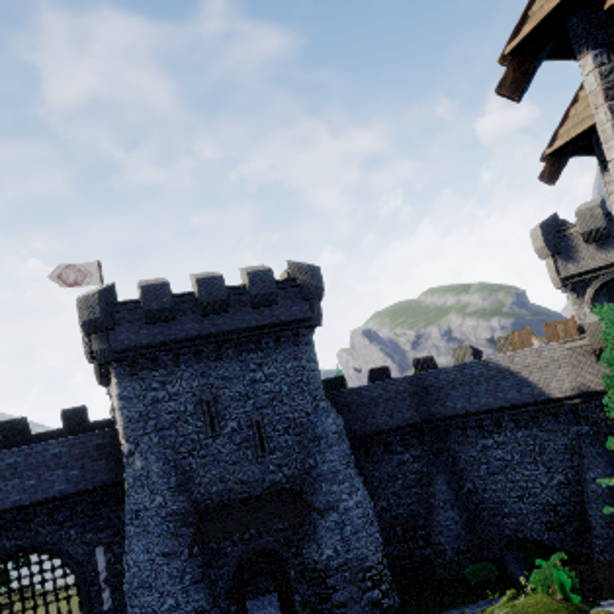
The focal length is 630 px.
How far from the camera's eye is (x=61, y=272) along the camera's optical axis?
123 feet

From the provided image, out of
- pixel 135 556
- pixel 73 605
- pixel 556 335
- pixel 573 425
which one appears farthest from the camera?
pixel 73 605

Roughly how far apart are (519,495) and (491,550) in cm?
346

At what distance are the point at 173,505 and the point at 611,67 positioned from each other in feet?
86.0

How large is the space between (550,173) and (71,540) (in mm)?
28035

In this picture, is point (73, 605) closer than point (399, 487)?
No

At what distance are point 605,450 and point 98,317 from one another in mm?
23693

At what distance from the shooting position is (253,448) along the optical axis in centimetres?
3015

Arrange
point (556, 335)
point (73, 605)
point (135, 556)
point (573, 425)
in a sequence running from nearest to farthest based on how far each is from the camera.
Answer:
1. point (135, 556)
2. point (573, 425)
3. point (556, 335)
4. point (73, 605)

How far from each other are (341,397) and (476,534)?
10052mm

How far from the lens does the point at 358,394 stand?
33.9 metres

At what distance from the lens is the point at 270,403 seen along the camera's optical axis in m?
30.9

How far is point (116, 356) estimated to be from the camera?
28779 mm

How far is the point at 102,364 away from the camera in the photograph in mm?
29800

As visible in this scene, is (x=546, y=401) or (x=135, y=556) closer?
(x=135, y=556)

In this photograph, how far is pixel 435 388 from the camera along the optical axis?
3357 cm

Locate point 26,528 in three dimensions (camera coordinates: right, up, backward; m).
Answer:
(-12.78, -10.17, -29.46)

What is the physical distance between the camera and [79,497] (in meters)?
30.1

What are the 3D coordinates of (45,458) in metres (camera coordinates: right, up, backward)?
(-12.14, -7.09, -30.00)

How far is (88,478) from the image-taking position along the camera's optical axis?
3036 cm

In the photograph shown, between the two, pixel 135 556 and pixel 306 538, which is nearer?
pixel 135 556

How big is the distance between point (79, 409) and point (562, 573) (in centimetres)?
2561

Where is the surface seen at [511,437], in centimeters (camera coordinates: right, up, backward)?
(1040, -660, -3130)
